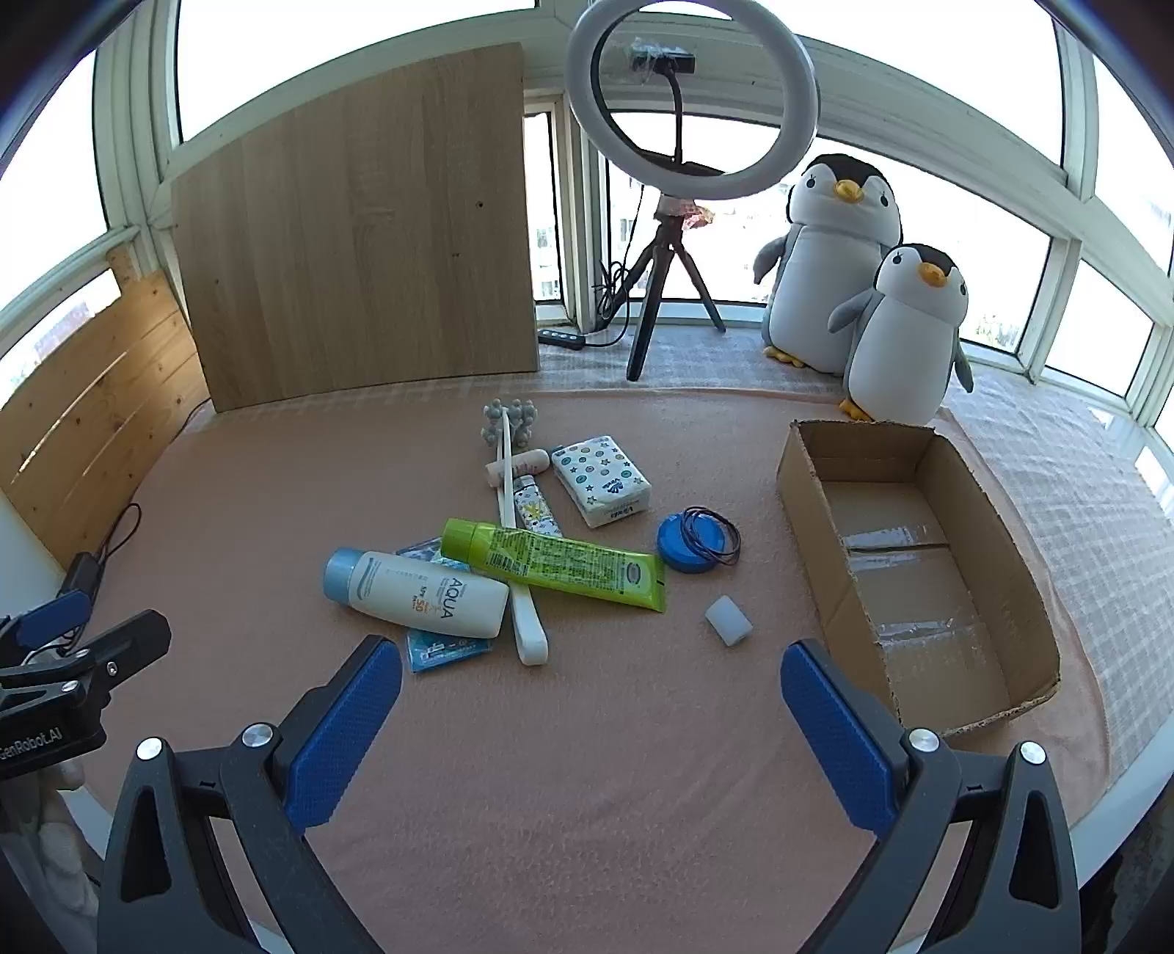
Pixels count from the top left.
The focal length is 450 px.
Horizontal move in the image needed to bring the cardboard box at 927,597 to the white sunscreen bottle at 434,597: left.
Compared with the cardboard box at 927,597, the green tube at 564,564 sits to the left in the photo.
